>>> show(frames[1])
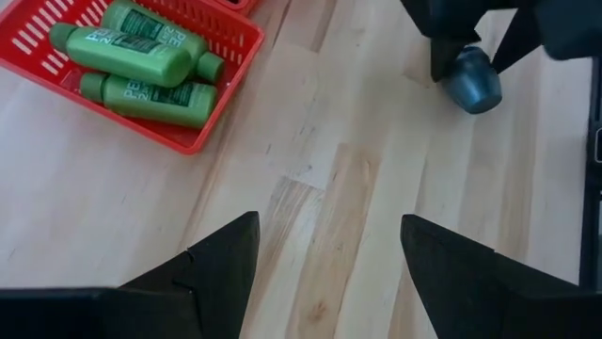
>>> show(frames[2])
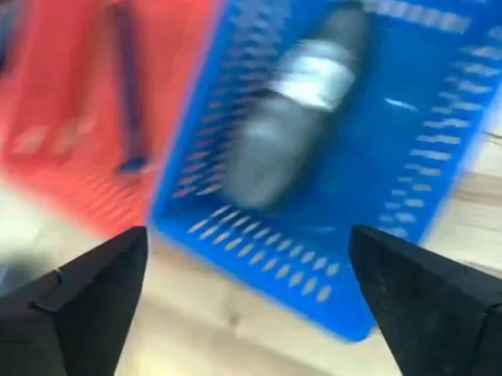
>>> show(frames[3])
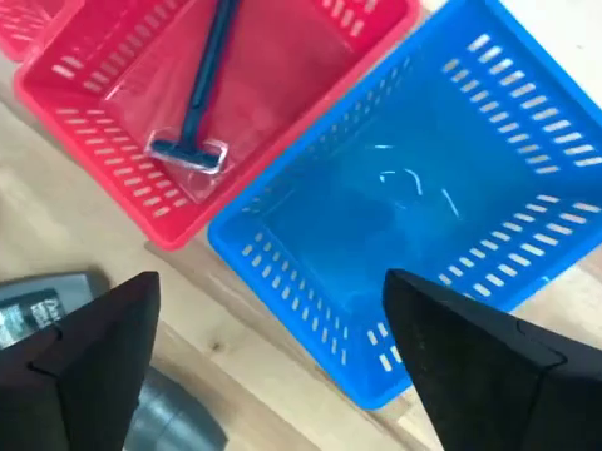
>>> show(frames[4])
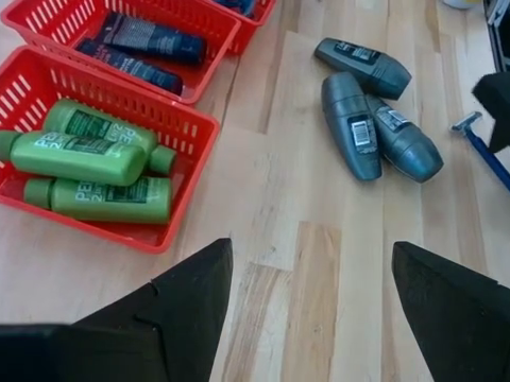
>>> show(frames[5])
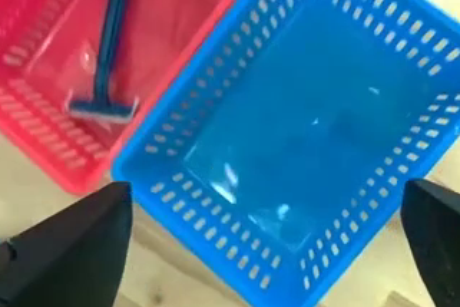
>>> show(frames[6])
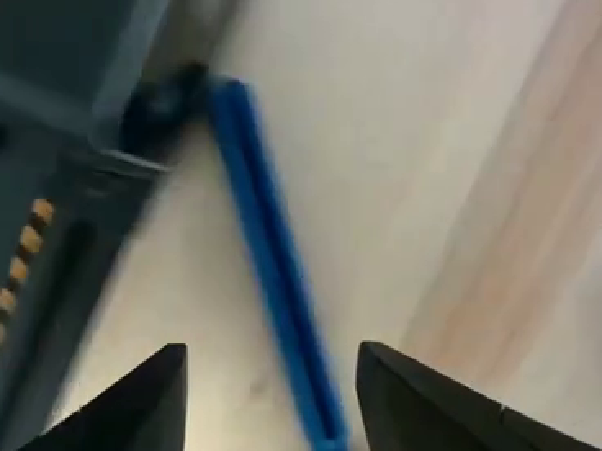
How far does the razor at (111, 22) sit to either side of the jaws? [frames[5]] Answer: 83 millimeters to the left.
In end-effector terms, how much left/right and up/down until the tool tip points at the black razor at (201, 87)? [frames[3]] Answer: 34 millimeters to the left, then 48 millimeters up.
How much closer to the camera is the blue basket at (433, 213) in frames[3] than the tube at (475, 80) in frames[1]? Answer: 63 millimeters.
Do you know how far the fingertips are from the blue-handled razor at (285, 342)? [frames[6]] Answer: 13 millimeters.
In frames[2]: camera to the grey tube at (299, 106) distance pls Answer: 159 millimeters.
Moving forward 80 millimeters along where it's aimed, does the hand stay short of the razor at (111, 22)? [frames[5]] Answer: Yep.
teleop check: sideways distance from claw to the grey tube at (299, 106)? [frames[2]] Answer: 24 millimeters to the right.
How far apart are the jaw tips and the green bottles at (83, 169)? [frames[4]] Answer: 199 millimeters.
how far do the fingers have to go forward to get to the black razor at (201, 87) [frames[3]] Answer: 133 millimeters.
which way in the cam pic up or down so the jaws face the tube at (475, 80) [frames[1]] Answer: Up.
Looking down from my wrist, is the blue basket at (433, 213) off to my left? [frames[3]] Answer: Nope.
